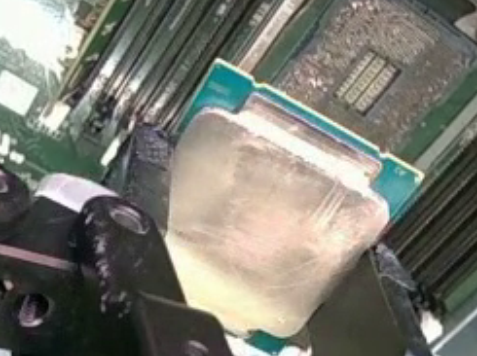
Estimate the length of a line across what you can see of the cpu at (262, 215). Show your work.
Real span ≈ 4.0 cm
Edges: (169, 161), (348, 264)
Span in pixels = sqrt((348 - 169)^2 + (264 - 161)^2) = 207 px
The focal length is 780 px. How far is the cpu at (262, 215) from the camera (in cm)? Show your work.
Depth = focal length * real span / span in pixels = 780 * 4.0 / 207 = 15.1 cm
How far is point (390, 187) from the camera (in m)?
0.144
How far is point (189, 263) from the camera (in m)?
0.151
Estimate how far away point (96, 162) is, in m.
0.273
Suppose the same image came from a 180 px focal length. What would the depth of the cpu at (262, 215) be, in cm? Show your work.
Depth = focal length * real span / span in pixels = 180 * 4.0 / 207 = 3.5 cm
